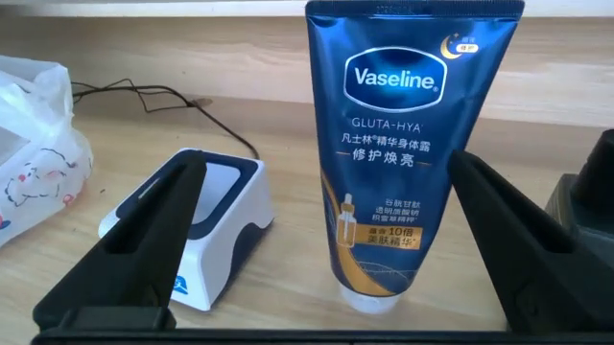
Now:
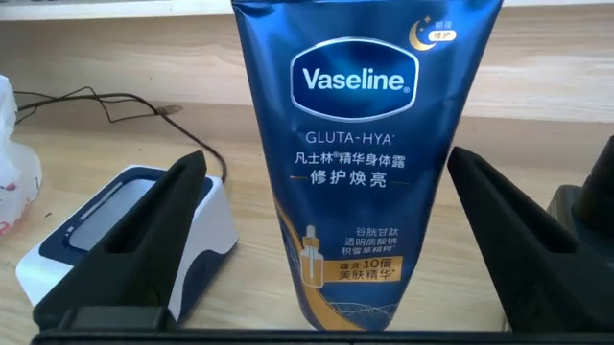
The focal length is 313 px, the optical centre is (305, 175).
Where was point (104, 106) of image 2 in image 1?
[141, 97]
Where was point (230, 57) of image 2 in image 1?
[261, 55]
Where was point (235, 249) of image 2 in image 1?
[271, 226]
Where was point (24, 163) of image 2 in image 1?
[82, 145]
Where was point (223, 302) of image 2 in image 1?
[264, 268]
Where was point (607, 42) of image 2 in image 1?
out of view
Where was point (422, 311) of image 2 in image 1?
[438, 283]
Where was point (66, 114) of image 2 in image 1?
[106, 103]
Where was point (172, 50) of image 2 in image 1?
[206, 47]
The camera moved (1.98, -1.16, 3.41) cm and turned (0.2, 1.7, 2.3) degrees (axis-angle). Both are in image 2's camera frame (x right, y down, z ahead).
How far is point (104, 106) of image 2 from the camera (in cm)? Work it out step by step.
In image 1: (141, 97)
Lens distortion: small
With the camera's turn undone = (141, 97) rotated by (-0.2, -1.7, -2.3) degrees = (126, 104)
Shift in x = 126 − 104 = 22 px
Pixels from centre = 126 − 305 = -179 px
Depth = (focal length × move right − pixels from centre × move ahead) / shift = (313 × 1.98 − (-179) × 3.41) / 22 = (619.74 − (-610.39)) / 22 = 1230.13 / 22 = 55.9 cm
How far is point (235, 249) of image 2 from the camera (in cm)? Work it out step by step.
In image 1: (271, 226)
Lens distortion: small
With the camera's turn undone = (271, 226) rotated by (-0.2, -1.7, -2.3) degrees = (264, 229)
Shift in x = 264 − 235 = 29 px
Pixels from centre = 264 − 305 = -41 px
Depth = (focal length × move right − pixels from centre × move ahead) / shift = (313 × 1.98 − (-41) × 3.41) / 29 = (619.74 − (-139.81)) / 29 = 759.55 / 29 = 26.2 cm
